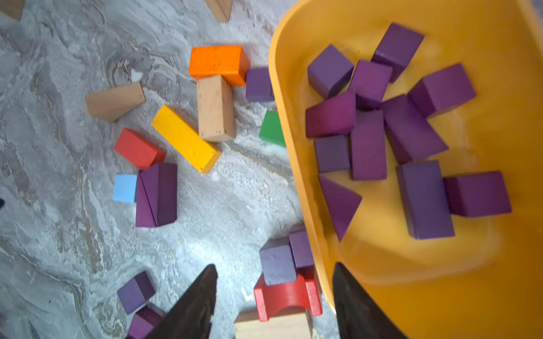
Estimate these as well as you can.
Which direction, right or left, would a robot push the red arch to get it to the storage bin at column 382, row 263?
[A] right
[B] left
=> [A] right
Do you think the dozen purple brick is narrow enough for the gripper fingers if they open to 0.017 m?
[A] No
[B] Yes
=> [A] No
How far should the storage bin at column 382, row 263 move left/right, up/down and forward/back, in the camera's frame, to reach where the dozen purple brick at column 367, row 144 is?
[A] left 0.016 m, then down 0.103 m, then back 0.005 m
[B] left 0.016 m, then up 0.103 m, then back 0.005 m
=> [B] left 0.016 m, then up 0.103 m, then back 0.005 m
